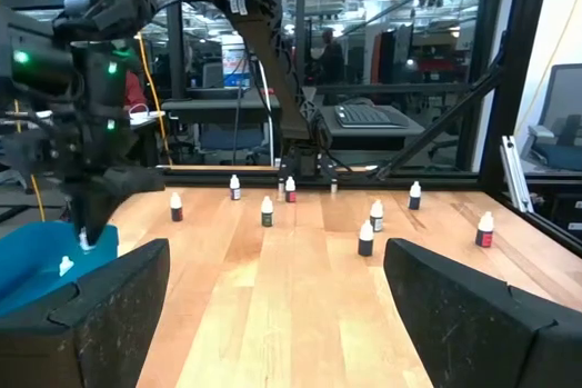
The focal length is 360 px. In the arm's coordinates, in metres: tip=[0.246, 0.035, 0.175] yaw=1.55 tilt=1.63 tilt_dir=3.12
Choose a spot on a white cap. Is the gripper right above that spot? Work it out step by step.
White cap: pixel (368, 230)
Spot straight below the gripper: below the image
Error right in the image ≈ 0.151 m
Error up in the image ≈ 0.357 m
Image right, in the arm's axes = (cos(yaw), sin(yaw)) = (cos(1.55), sin(1.55)) = (0.021, 1.000)
Image up, in the arm's axes = (-sin(yaw), cos(yaw)) = (-1.000, 0.021)
Move = error right × image right + error up × image up = 0.151 × (0.021, 1.000) + 0.357 × (-1.000, 0.021) = (-0.354, 0.158) m
New position = tip + move = (0.246, 0.035) + (-0.354, 0.158) = (-0.108, 0.193) m
Distance to move = √((-0.354)² + 0.158²) = 0.388 m
Lined up (within 0.02 m)? 0.388 ≥ 0.02, so no
